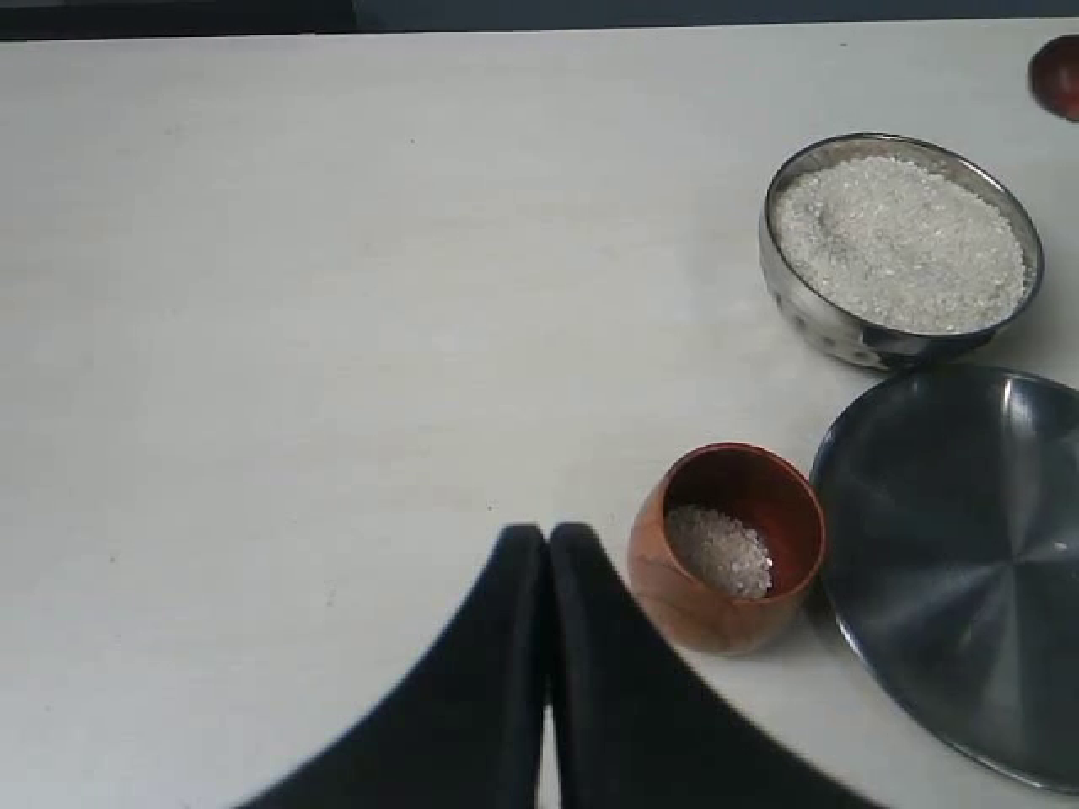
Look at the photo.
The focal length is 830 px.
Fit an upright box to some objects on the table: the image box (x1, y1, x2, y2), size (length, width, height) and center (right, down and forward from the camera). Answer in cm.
1. stainless steel bowl: [759, 133, 1044, 369], [14.0, 14.0, 6.2], [18.3, -7.4, 45.4] cm

